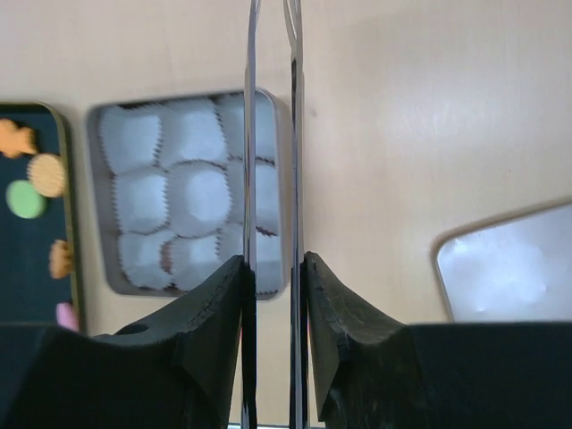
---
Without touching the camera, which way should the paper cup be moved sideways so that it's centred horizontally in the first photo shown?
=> Right
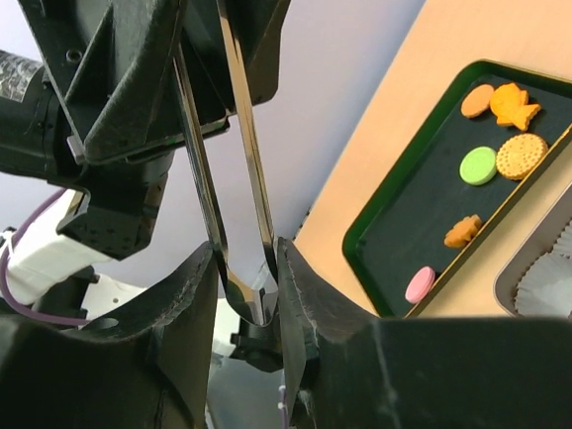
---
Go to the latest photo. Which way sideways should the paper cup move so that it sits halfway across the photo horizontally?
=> Left
